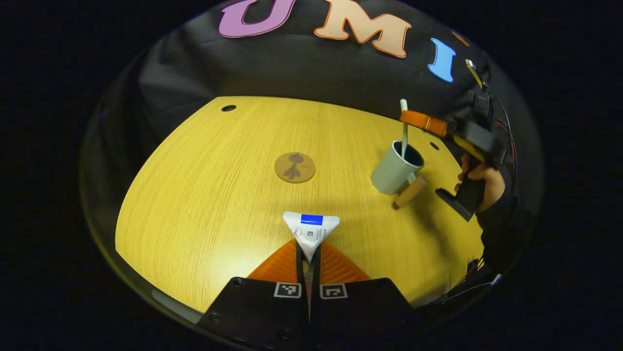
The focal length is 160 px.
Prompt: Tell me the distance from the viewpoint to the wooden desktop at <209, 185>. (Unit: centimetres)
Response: 25.6

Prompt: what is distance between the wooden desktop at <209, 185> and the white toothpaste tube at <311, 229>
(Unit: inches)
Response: 9.4

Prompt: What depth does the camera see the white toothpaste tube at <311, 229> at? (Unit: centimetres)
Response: 12.9

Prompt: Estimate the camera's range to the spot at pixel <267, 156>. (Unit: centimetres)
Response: 31.7

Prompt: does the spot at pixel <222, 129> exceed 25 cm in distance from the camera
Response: yes

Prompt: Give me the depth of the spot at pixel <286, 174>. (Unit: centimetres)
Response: 28.8

